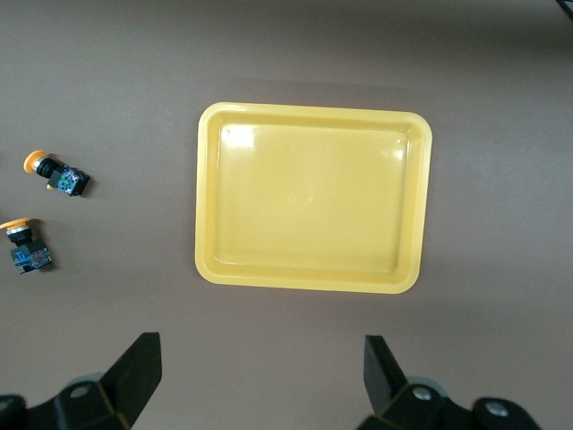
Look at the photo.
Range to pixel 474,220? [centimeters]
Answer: 52.9 centimeters from the camera.
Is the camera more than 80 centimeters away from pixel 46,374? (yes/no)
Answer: no
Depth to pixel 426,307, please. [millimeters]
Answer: It's about 545 millimeters away.
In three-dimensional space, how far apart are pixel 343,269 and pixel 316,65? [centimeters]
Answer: Close to 30.9 centimeters.
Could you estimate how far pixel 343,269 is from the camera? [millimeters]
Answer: About 542 millimeters from the camera.
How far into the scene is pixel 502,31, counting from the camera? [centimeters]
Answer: That's 49.9 centimeters.
